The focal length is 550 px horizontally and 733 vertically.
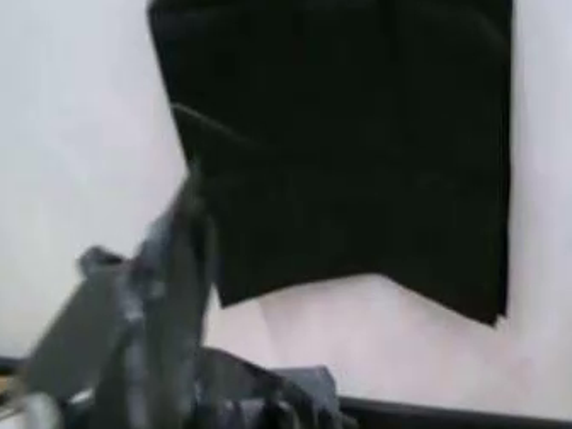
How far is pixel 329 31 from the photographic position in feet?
1.500

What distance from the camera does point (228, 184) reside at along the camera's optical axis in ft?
1.773

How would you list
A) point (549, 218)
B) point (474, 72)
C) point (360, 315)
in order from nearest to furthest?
point (474, 72) < point (549, 218) < point (360, 315)

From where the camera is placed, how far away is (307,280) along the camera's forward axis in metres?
0.588

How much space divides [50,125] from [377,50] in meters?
0.376

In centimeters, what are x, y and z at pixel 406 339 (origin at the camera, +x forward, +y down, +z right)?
(62.2, 10.7, 13.8)

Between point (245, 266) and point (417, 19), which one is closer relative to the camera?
point (417, 19)

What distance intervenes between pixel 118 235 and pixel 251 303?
16.5 centimetres

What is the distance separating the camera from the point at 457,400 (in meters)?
0.639

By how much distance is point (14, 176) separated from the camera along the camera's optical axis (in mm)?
691

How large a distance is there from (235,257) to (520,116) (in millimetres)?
294

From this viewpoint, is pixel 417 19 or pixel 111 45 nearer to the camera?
pixel 417 19

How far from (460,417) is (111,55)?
489 mm

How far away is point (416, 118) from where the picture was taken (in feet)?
1.498

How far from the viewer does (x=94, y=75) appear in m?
0.591

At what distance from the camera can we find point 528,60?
0.445m

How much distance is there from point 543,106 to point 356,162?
16.9 cm

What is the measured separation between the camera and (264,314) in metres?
0.674

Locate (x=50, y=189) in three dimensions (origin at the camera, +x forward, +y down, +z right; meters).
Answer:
(0.683, -0.021, -0.267)

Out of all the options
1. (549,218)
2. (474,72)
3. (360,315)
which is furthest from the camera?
(360,315)

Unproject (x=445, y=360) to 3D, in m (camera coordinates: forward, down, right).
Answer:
(0.618, 0.126, 0.183)

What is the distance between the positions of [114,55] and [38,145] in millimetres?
148
